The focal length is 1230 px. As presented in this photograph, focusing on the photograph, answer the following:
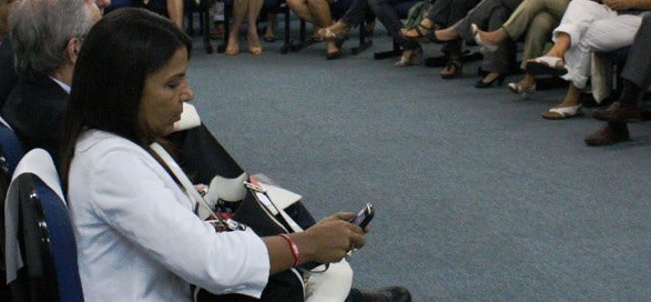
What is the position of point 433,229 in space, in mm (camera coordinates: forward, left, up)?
(4557, -401, -290)

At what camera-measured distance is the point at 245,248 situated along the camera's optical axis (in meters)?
2.03

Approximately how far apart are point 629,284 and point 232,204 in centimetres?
190

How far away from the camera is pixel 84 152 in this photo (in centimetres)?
205

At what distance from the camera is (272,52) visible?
31.0 ft

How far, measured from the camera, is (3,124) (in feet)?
8.96

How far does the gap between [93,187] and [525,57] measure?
5578mm

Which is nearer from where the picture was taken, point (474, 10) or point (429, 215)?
point (429, 215)

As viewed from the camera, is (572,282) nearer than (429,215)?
Yes

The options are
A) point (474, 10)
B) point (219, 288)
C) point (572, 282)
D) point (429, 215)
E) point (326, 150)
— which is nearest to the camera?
point (219, 288)

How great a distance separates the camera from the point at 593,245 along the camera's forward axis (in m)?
4.30

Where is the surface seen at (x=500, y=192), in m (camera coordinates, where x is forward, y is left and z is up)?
(5.06, -0.73, -0.17)

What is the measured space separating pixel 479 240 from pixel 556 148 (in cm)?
163

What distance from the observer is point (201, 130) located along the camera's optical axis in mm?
3323

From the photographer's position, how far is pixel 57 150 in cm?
288

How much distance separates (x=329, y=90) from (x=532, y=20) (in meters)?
1.34

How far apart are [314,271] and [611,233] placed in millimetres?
2397

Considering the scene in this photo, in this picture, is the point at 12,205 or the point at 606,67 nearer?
the point at 12,205

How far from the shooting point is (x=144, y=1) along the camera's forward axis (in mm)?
8977

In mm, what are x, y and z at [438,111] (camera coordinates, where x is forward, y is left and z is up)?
(6871, -637, 221)

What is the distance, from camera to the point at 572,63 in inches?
260

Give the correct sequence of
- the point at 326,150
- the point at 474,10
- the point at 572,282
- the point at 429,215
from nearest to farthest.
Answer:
the point at 572,282 → the point at 429,215 → the point at 326,150 → the point at 474,10

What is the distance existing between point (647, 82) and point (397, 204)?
185 cm
